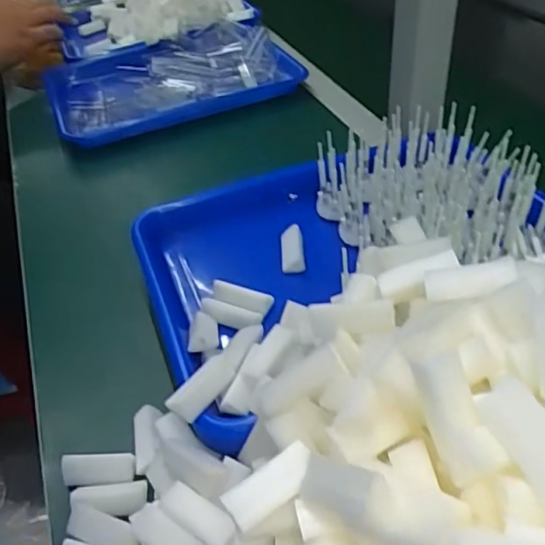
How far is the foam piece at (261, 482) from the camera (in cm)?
25.2
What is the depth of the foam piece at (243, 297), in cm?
42.4
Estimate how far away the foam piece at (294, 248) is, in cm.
46.8
